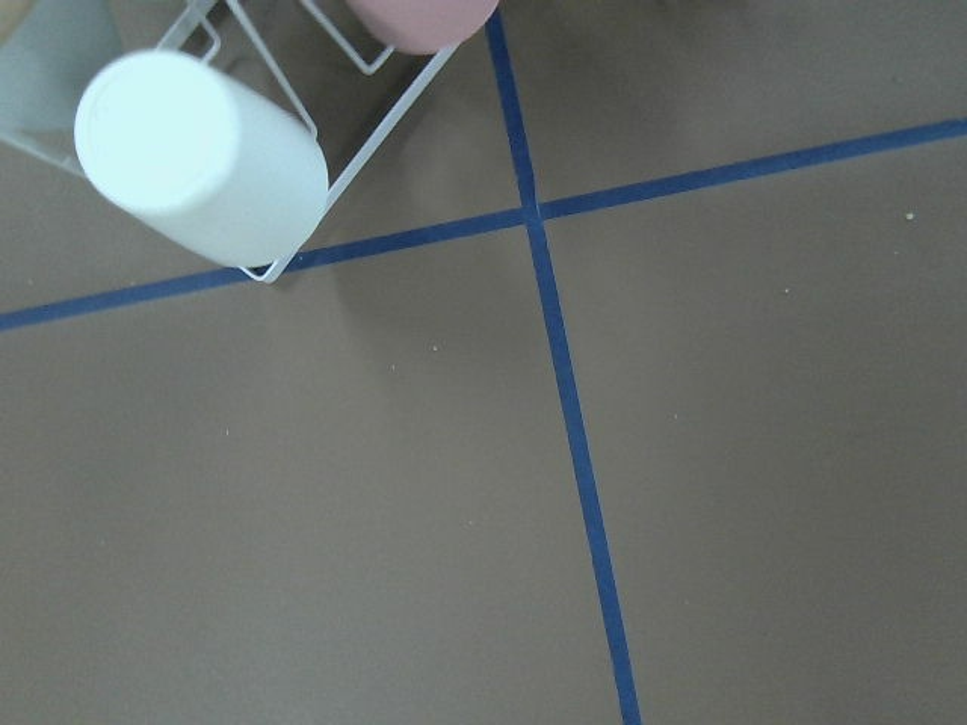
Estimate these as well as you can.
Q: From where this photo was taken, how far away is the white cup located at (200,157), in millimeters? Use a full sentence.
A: From the viewpoint of this photo, the white cup located at (200,157) is 233 mm away.
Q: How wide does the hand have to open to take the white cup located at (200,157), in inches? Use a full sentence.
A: The white cup located at (200,157) is roughly 2.3 in across.
